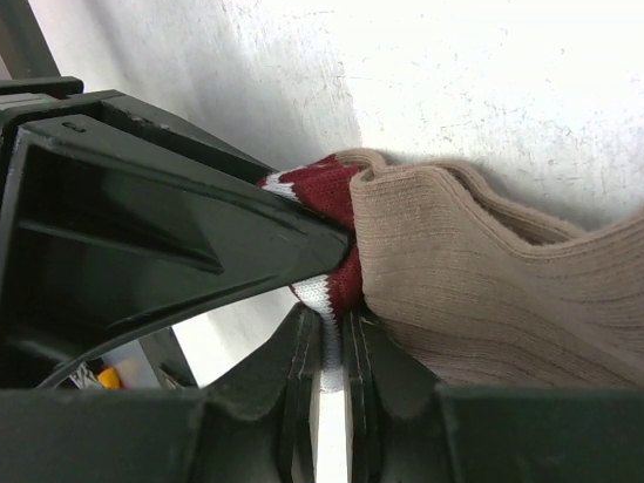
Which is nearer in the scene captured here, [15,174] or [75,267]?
[15,174]

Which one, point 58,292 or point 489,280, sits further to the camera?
point 58,292

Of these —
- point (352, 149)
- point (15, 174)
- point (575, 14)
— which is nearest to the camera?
point (575, 14)

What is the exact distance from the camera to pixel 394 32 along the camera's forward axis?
4.00 inches

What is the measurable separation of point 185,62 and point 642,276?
163mm

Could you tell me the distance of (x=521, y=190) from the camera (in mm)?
94

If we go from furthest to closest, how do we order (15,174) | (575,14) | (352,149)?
(352,149) → (15,174) → (575,14)

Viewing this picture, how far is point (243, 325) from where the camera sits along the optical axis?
243mm

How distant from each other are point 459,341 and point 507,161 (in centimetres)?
5.0

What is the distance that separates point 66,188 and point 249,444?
10.2 cm

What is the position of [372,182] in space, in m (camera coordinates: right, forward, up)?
(0.013, 0.115, 0.015)

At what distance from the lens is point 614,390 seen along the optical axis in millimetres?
34

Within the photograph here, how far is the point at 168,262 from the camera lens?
126mm

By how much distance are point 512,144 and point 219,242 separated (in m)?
0.08

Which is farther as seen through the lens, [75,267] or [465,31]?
[75,267]

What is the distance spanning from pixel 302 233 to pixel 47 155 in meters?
0.06

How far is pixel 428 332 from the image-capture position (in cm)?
12.4

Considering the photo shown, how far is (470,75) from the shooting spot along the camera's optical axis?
3.62 inches

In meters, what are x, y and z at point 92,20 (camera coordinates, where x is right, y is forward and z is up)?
(-0.112, 0.227, 0.108)

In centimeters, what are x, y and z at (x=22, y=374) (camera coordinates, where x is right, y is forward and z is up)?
(-8.8, 13.6, -3.9)

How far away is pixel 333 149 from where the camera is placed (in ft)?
0.43

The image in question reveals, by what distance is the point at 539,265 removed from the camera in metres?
0.09

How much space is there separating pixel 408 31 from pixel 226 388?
0.08 m
